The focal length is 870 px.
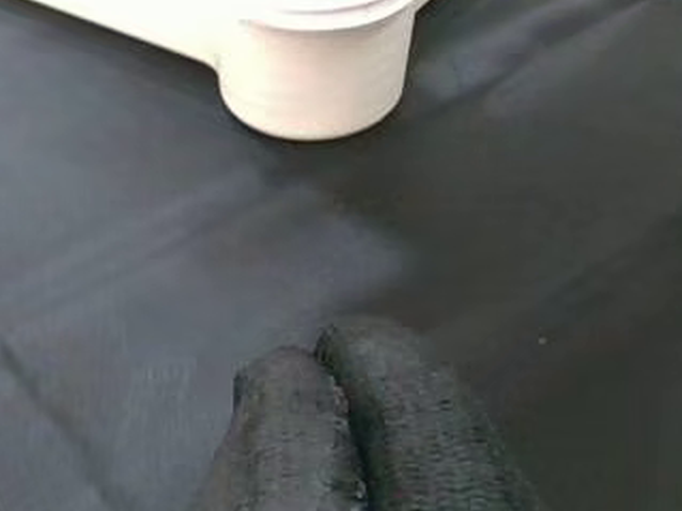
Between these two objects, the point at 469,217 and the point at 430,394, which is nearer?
the point at 430,394

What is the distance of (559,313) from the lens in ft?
0.669

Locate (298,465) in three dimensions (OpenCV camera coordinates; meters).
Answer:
(-0.003, 0.016, 0.067)

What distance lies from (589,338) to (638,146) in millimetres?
60

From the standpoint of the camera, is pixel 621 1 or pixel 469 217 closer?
pixel 469 217

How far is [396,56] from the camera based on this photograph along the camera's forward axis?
0.760 feet

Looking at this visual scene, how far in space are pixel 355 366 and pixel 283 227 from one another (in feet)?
0.424

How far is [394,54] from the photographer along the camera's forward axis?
0.230 m

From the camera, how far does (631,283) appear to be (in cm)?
21.5

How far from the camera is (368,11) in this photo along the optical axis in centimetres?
21.5

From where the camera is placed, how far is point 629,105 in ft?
0.811

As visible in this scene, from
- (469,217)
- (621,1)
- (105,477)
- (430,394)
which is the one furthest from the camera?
(621,1)

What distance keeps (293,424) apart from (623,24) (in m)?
0.236

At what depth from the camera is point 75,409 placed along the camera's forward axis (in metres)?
0.170

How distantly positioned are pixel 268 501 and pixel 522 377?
14.1 centimetres

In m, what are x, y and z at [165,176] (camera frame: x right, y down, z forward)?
(-0.044, -0.020, 0.220)

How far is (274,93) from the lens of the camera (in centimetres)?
22.5

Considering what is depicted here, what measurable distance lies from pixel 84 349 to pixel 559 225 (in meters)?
0.115

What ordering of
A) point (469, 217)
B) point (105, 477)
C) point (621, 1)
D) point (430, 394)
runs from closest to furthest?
point (430, 394)
point (105, 477)
point (469, 217)
point (621, 1)

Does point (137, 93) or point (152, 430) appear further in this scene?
point (137, 93)

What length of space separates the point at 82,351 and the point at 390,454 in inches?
4.93

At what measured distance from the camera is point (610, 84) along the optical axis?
0.253 meters

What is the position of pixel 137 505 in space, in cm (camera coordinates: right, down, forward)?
(-3.7, 4.6, 15.7)
